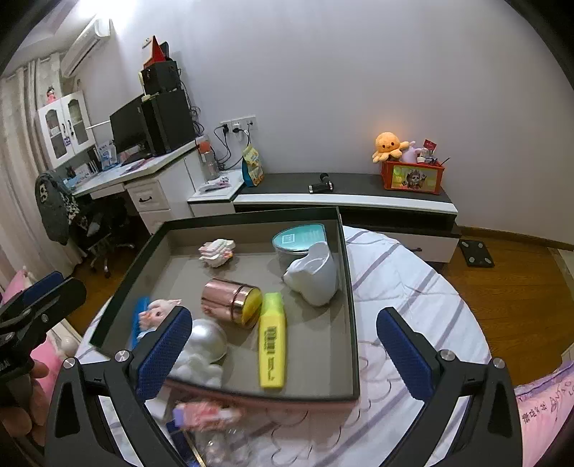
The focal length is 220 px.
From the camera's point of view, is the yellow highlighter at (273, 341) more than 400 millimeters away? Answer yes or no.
no
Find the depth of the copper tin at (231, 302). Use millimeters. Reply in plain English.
Looks like 202 millimeters.
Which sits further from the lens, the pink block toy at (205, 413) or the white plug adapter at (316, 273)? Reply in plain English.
The white plug adapter.
